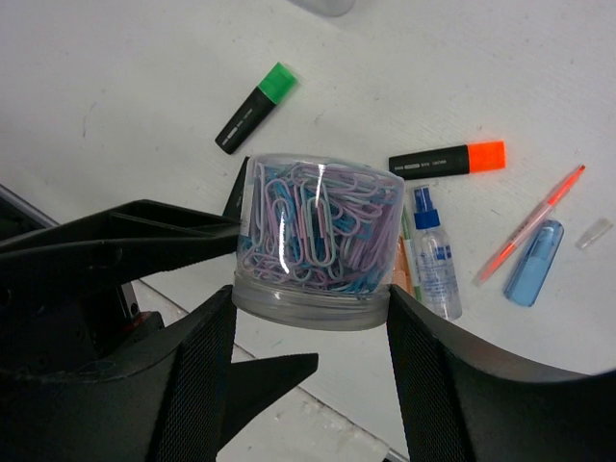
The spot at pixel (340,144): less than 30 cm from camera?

No

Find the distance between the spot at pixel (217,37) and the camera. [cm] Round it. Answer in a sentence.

The spot at pixel (217,37) is at a depth of 39 cm.

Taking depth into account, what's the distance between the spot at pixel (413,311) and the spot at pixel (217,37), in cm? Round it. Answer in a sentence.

In the real scene, the spot at pixel (413,311) and the spot at pixel (217,37) are separated by 39 cm, point to point.

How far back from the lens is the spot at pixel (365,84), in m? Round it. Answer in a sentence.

In camera coordinates, the spot at pixel (365,84) has a depth of 0.37 m.

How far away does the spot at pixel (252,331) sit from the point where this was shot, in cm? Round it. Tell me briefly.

The spot at pixel (252,331) sits 43 cm from the camera.

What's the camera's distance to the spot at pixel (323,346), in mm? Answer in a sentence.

Looking through the camera, the spot at pixel (323,346) is about 416 mm away.

